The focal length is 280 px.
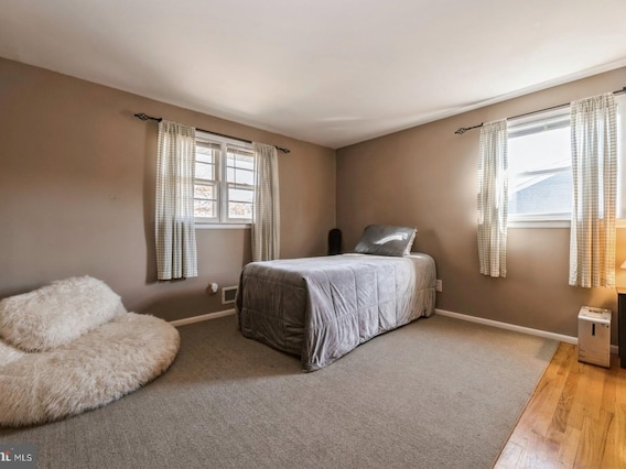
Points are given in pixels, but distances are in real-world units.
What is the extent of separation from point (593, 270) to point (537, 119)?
1.42 m

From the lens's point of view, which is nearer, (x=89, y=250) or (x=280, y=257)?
(x=89, y=250)

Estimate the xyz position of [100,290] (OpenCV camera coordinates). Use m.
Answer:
(-1.74, 0.45, 2.31)

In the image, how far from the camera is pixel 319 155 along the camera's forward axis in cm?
430

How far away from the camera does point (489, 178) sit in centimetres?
283

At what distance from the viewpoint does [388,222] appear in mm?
3824

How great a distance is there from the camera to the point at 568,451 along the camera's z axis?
4.11 ft

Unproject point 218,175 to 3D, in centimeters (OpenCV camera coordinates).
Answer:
(-109, -68, 326)

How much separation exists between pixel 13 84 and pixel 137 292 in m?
1.91

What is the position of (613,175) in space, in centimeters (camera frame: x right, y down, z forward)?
(234, -46, 219)

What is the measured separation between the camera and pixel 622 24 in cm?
180

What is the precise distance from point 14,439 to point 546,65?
4077 mm

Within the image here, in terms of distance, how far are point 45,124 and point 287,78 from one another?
79.3 inches

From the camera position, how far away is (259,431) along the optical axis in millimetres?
1391

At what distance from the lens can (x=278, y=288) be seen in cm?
225

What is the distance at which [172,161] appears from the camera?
2855mm

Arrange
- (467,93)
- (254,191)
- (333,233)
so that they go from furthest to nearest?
(333,233) → (254,191) → (467,93)

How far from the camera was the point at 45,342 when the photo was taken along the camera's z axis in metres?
1.80

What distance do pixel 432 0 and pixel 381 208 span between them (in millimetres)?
2503

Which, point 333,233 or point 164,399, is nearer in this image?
point 164,399

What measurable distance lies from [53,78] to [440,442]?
369 centimetres

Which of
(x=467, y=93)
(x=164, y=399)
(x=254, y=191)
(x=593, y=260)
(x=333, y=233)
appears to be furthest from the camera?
(x=333, y=233)

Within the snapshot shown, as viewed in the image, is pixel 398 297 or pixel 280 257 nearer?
pixel 398 297
